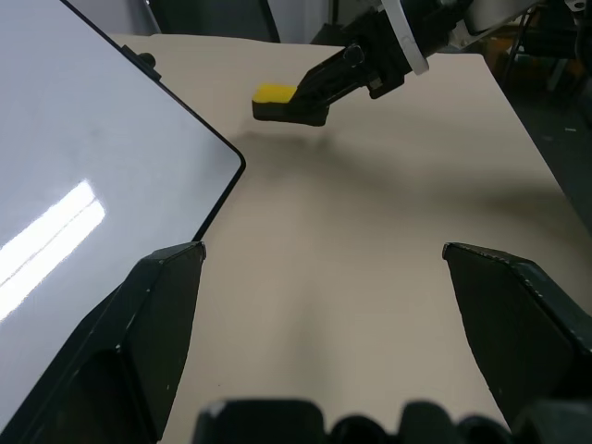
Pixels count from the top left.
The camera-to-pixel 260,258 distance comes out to 25.7 centimetres.
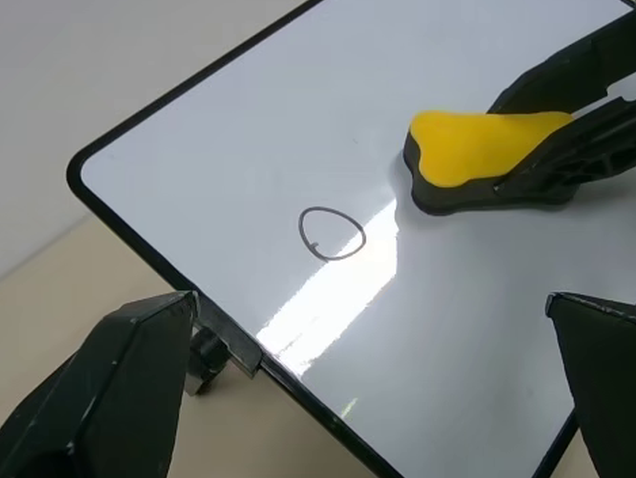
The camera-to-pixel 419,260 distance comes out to 17.5 centimetres.
